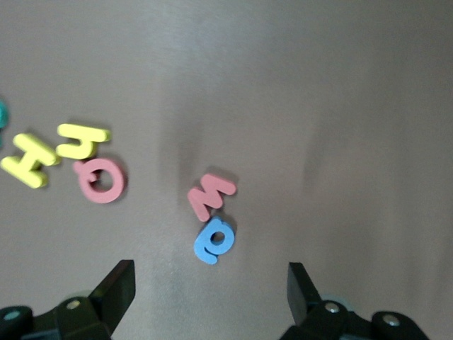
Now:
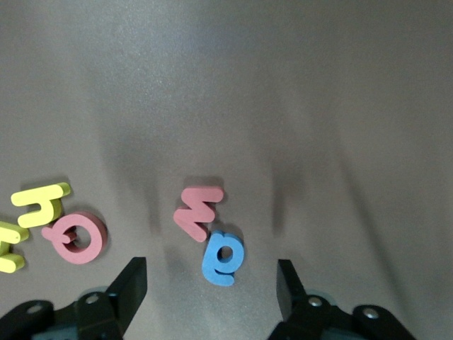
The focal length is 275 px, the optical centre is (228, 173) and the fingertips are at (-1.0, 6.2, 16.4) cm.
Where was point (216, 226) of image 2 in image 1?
[219, 213]
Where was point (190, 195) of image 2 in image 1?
[208, 180]
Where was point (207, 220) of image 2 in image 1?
[214, 206]
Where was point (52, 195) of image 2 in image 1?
[95, 137]
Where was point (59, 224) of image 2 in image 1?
[90, 164]
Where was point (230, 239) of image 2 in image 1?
[226, 227]
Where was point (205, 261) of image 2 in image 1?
[199, 237]
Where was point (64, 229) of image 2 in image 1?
[92, 169]
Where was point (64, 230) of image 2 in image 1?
[93, 170]
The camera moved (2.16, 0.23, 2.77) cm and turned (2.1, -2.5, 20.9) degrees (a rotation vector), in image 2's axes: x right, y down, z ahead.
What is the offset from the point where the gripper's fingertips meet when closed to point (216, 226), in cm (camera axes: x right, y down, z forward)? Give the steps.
In image 1: (219, 213)
Lens distortion: small
Corrected for the turn = (219, 213) rotated by (-2.1, 2.5, -20.9) degrees = (248, 222)
Disparity in x = 248 - 216 = 32 px
Pixels from centre = 248 - 228 = 20 px
Depth = (focal length * move right - pixels from centre * move ahead) / disparity = (275 * 2.16 - 20 * 2.77) / 32 = (594 - 55.4) / 32 = 538.6 / 32 = 16.8 cm
Right of the camera = (x - centre x) * depth / focal length = (216 - 228) * 16.8 / 275 = -0.7 cm
Down from the camera = (y - centre y) * depth / focal length = (226 - 173) * 16.8 / 275 = 3.2 cm
From the fingertips = (right, down, depth) - fingertips = (-0.7, 3.2, 16.8) - (-1.0, 6.2, 16.4) = (0.3, -3.0, 0.4) cm
Between the fingers? no
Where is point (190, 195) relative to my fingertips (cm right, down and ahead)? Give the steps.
In image 1: (208, 180)
Lens distortion: small
Corrected for the turn = (208, 180) rotated by (-2.1, 2.5, -20.9) degrees = (225, 194)
Disparity in x = 225 - 190 = 35 px
Pixels from centre = 225 - 228 = -3 px
Depth = (focal length * move right - pixels from centre * move ahead) / disparity = (275 * 2.16 - (-3) * 2.77) / 35 = (594 - (-8.31)) / 35 = 602.31 / 35 = 17.2 cm
Right of the camera = (x - centre x) * depth / focal length = (190 - 228) * 17.2 / 275 = -2.4 cm
Down from the camera = (y - centre y) * depth / focal length = (195 - 173) * 17.2 / 275 = 1.4 cm
From the fingertips = (right, down, depth) - fingertips = (-2.4, 1.4, 17.2) - (-1.0, 6.2, 16.4) = (-1.4, -4.8, 0.8) cm
Between the fingers? no
